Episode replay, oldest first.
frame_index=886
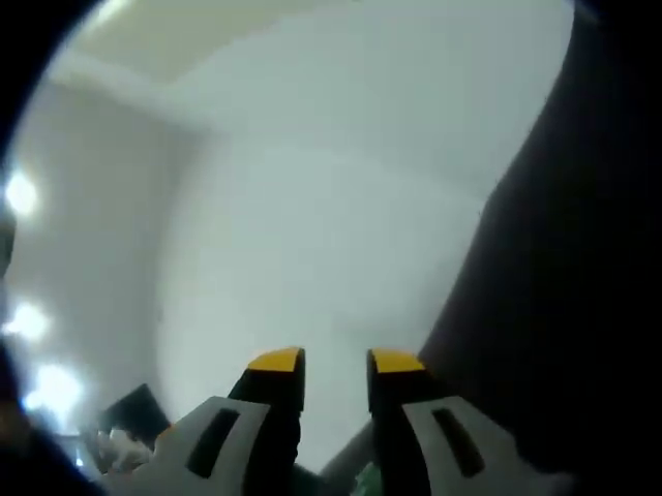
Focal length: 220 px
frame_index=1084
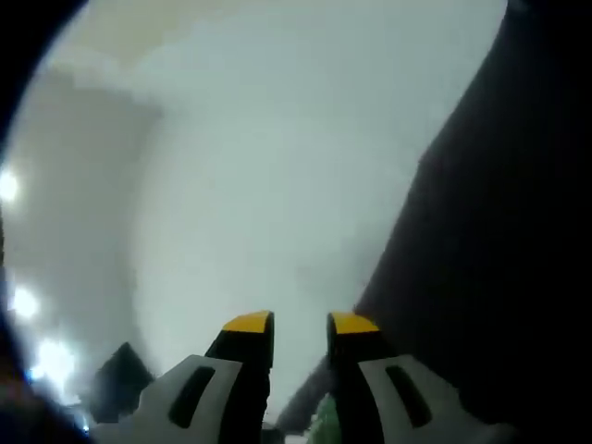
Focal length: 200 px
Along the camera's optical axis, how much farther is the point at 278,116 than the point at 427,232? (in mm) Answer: 380 mm
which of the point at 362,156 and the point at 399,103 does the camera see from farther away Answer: the point at 362,156
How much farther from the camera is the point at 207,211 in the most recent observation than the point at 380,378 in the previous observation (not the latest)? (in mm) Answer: 708 mm
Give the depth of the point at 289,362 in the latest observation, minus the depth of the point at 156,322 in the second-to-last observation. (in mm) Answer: -522 mm
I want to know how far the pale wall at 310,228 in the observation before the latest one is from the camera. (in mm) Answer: 714 mm
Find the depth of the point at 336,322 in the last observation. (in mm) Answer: 93 mm
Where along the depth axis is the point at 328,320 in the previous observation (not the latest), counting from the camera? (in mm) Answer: 666 mm
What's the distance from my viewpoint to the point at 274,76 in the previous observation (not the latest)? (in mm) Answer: 314 mm
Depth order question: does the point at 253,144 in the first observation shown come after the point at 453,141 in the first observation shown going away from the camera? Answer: yes
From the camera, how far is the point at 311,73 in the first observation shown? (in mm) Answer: 279 mm
